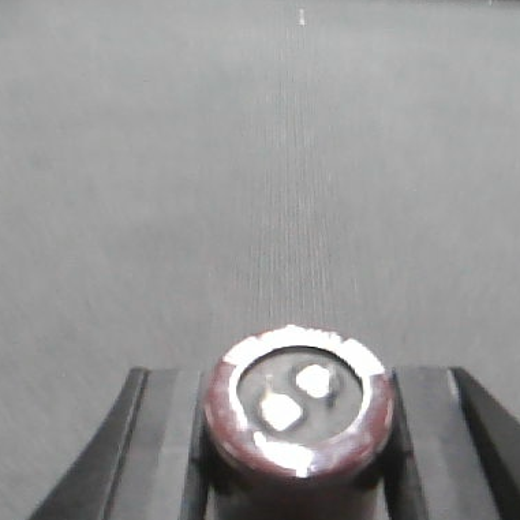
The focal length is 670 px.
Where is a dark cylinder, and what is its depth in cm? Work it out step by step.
Pixel: (298, 399)
Opposite edges: (219, 454), (378, 454)
Size in the image = 378 - 219 = 159 px
Real size ≈ 2.2 cm
Distance from the camera = focal length · real size / size in the image = 670 · 2.2 / 159 = 9.3 cm
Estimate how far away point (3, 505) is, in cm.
22.4
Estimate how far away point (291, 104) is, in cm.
50.7
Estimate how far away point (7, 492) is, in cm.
22.8
